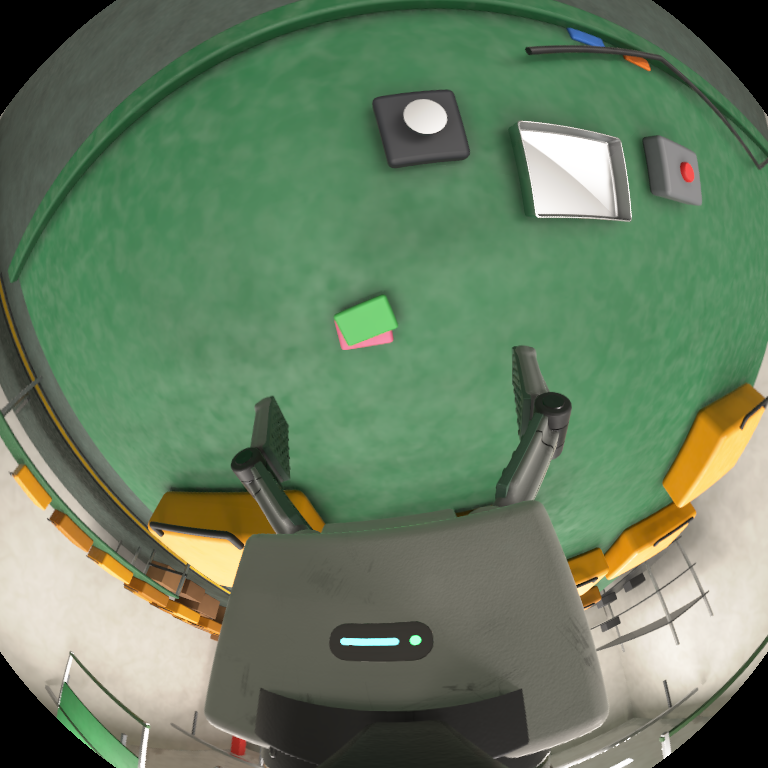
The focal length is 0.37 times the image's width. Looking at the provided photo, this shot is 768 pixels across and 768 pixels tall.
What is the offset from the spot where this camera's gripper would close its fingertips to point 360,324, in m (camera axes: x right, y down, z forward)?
(-0.042, -0.096, 0.277)

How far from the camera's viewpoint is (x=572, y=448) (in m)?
0.621

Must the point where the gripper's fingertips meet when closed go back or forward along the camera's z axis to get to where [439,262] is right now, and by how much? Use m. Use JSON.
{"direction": "forward", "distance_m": 0.247}

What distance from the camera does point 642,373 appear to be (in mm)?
503

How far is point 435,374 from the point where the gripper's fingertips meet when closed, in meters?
0.362

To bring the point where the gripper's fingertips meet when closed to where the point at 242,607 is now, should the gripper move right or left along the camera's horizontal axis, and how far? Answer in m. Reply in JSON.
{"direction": "left", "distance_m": 0.037}

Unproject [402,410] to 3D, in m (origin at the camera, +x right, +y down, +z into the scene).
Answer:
(0.036, 0.052, 0.549)

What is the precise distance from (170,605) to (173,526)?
16.278ft

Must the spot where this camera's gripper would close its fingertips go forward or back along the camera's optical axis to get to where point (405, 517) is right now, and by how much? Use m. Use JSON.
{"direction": "back", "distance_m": 0.093}

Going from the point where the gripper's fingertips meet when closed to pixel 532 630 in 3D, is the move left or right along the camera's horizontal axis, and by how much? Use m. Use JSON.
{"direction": "right", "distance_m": 0.020}

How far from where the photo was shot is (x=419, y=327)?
1.516ft

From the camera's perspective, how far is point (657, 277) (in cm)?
37.9

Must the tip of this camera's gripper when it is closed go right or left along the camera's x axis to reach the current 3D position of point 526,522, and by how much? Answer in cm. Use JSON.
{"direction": "right", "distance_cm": 2.5}

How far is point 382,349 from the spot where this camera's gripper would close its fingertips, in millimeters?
331

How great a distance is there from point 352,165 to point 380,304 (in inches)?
8.81

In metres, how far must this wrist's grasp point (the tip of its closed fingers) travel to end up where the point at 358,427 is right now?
0.426

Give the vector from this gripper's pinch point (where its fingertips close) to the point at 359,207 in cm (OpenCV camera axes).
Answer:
(-4.1, -26.5, 20.4)

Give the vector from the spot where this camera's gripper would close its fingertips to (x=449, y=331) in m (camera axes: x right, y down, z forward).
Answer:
(0.106, -0.092, 0.307)

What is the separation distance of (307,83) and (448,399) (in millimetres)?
621

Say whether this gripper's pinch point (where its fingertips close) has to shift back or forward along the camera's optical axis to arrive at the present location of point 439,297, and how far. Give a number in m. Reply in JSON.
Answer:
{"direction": "forward", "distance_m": 0.277}
